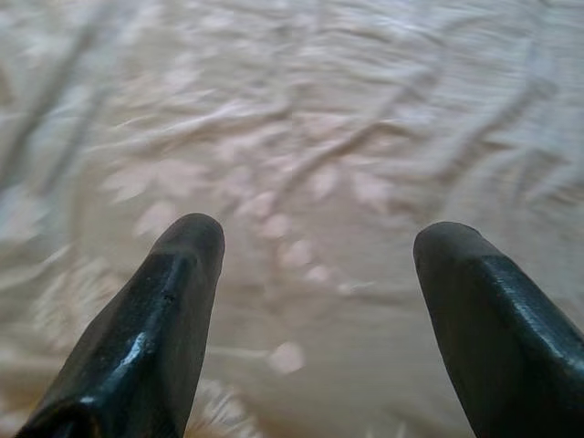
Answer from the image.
(1) Does the spot at pixel (556,62) appear closer to the camera than the spot at pixel (177,265) in this picture? Format: JSON
Solution: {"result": false}
(2) Determine whether the spot at pixel (530,229) is positioned at a distance of less than 76 cm from the camera. Format: JSON
Solution: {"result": true}
(3) how far apart the spot at pixel (236,169) and the spot at pixel (530,229)
In cm, please. Format: JSON
Solution: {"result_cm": 26.7}
(4) I'd like to know the distance between the spot at pixel (177,265) and the spot at pixel (556,62). In cm, please. Format: JSON
Solution: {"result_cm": 50.8}
(5) How far off is the spot at pixel (236,169) from whoever took this picture in cm? Format: JSON
Solution: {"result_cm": 30.0}
